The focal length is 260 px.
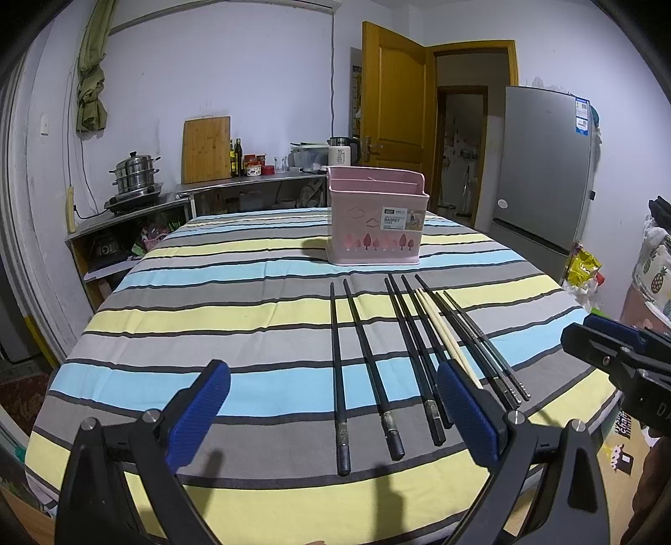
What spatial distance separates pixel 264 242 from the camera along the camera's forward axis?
1.468 feet

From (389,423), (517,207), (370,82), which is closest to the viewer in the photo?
(389,423)

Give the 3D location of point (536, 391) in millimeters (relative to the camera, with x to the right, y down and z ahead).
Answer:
(190, 96, 169)

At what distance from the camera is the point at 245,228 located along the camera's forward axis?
0.509 meters

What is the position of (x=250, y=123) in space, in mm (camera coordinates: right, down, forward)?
(-551, -1115, 1434)

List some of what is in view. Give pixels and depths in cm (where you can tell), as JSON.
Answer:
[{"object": "cutting board", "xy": [206, 149], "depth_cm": 132.5}, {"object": "pink utensil basket", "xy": [375, 216], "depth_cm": 35.0}, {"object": "table", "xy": [189, 302], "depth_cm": 28.5}, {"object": "fridge", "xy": [545, 168]}, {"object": "orange door", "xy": [394, 97], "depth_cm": 149.5}, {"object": "steel pot", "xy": [134, 172], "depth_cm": 94.8}]

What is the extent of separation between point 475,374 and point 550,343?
5.29 inches

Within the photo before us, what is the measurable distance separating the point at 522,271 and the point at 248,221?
596 mm

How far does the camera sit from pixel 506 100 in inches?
32.12

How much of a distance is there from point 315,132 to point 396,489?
205.1 cm

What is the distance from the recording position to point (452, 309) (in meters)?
0.284

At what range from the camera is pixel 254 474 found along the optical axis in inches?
4.91

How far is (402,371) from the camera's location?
20.6 centimetres

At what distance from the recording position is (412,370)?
0.207 meters

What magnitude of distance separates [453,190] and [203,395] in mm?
4336

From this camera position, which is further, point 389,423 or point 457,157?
point 457,157

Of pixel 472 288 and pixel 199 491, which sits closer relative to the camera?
pixel 199 491

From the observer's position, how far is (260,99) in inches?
54.25
